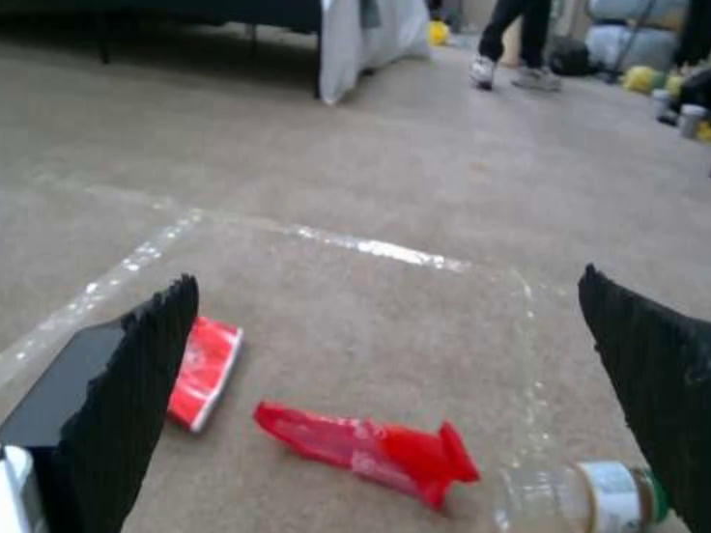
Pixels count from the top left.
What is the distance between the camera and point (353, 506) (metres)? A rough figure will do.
0.45m
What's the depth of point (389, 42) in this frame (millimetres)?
2710mm
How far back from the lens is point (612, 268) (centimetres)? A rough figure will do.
92cm
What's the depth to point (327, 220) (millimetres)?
966mm
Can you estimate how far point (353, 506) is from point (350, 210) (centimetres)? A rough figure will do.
64cm
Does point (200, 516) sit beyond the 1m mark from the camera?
Nope
